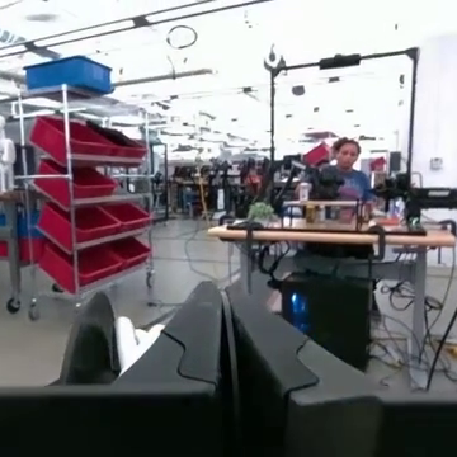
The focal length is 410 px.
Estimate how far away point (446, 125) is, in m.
3.890
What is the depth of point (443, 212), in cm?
236.7
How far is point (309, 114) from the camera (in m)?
4.996
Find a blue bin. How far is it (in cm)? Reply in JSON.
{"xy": [75, 71], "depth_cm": 288.1}
